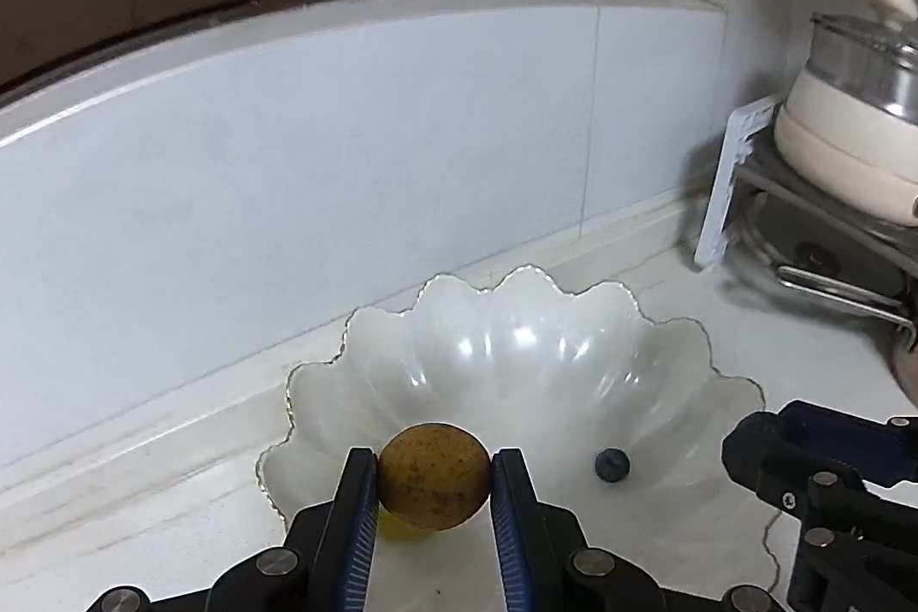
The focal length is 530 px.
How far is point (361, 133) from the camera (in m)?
0.277
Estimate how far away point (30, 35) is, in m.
0.191
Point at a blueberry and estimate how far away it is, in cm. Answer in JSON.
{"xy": [612, 465], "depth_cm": 29.5}
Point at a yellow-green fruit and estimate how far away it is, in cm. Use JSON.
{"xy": [432, 468], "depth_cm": 11.4}
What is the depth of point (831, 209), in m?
0.316
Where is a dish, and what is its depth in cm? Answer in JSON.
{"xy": [536, 368], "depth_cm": 35.7}
